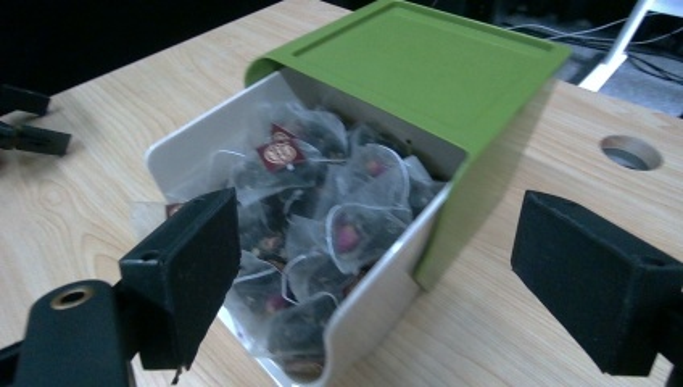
Tell me the distance between the camera and the red tag at 277,150.
approx. 7.0 inches
distance from camera to the green lid at 419,65?
approx. 8.0 inches
how far behind the spot at 514,292, depth-wise, is the spot at 582,45?
approx. 55.4 inches
How far is it from the spot at 590,124 over to the green lid at 419,65?
approx. 10.1 inches
Out of the spot at 524,155 and the spot at 321,34, which is closer in?
the spot at 321,34
